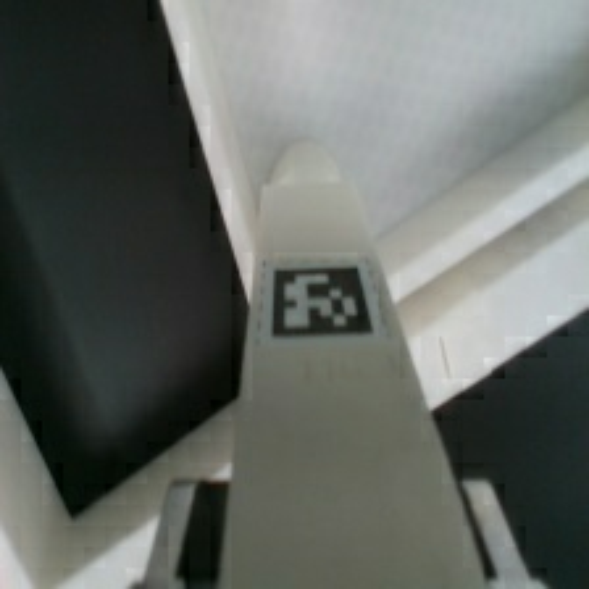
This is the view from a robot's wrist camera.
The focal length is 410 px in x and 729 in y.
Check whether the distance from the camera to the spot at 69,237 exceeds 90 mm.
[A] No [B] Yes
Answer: [B] Yes
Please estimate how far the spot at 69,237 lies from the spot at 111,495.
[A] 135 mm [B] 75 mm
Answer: [B] 75 mm
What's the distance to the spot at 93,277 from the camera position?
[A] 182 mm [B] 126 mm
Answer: [A] 182 mm
